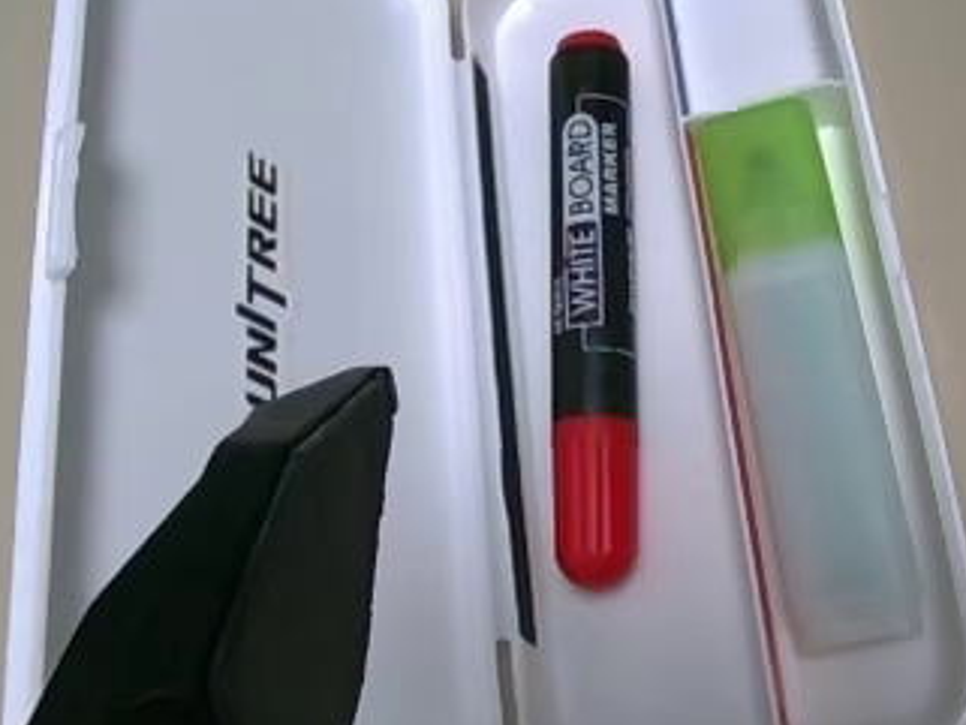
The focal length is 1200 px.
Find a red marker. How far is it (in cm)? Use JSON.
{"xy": [597, 440], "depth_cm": 23.5}
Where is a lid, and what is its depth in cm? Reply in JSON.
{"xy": [275, 194], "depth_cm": 23.3}
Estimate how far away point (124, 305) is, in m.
0.200
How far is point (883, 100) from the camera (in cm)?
25.9
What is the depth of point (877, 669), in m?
0.218
